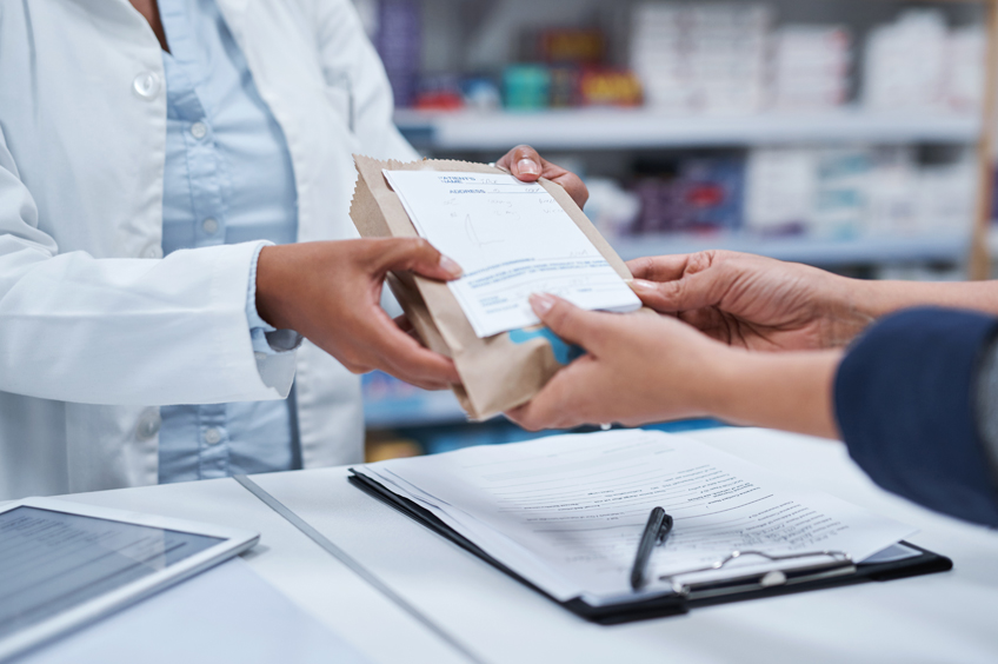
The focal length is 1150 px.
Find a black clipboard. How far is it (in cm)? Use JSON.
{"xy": [669, 601], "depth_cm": 64.1}
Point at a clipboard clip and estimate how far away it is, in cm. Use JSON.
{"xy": [765, 577], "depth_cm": 66.2}
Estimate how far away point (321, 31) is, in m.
1.128
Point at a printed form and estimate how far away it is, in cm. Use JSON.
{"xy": [613, 500], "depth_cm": 77.3}
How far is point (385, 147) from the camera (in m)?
1.155
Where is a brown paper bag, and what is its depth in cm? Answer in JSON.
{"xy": [441, 312], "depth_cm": 71.8}
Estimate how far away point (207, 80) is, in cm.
96.2
